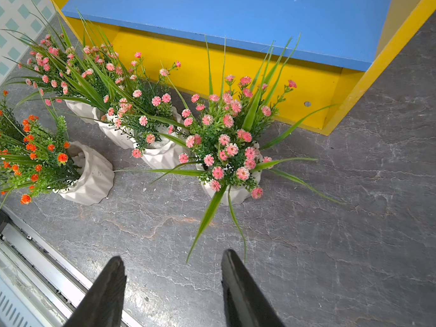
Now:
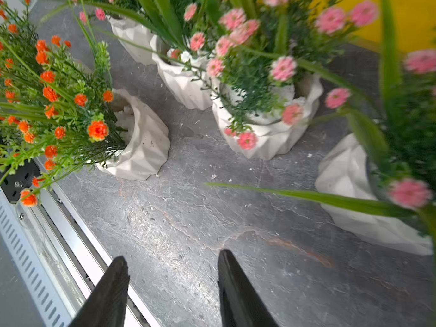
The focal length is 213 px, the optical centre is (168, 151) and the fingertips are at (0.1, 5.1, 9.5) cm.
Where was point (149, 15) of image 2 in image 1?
[88, 100]
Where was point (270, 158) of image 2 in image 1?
[172, 168]
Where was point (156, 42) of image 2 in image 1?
[96, 110]
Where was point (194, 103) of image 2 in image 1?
[126, 144]
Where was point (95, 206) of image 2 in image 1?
[60, 232]
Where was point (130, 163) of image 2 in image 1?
[85, 187]
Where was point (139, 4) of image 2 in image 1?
[82, 95]
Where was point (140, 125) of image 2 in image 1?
[89, 161]
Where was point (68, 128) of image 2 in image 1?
[43, 165]
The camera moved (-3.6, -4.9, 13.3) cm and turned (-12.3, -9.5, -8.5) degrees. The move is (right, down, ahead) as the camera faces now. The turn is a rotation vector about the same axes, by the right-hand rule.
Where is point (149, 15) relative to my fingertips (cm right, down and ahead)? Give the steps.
Match in image 1: (88, 100)
Lens distortion: small, but non-square pixels can throw off triangulation
Depth ≈ 19.2 cm
Right of the camera ≈ -1.7 cm
Down from the camera ≈ -11.4 cm
Offset = (right, down, depth) - fingertips = (-1.7, -11.4, 19.2) - (0.1, 5.1, 9.5) = (-1.8, -16.5, 9.7) cm
If I closed now, would that point be between the fingertips? no
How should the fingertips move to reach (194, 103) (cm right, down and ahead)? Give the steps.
Match in image 1: (126, 144)
Lens distortion: small
With the camera's turn undone = (126, 144) rotated by (12.3, 9.5, 8.5) degrees = (166, 94)
Disparity in x = 166 - 194 = -28 px
Pixels from centre = 166 - 168 = -2 px
Depth = (focal length × move right - pixels from centre × move ahead) / disparity = (213 × (-3.6) - (-2) × 13.3) / (-28) = (-766.8 - (-26.6)) / (-28) = -740.2 / (-28) = 26.4 cm
Right of the camera ≈ 3.3 cm
Down from the camera ≈ -5.6 cm
Offset = (right, down, depth) - fingertips = (3.3, -5.6, 26.4) - (0.1, 5.1, 9.5) = (3.2, -10.7, 16.9) cm
If I closed now, would that point be between the fingertips? no
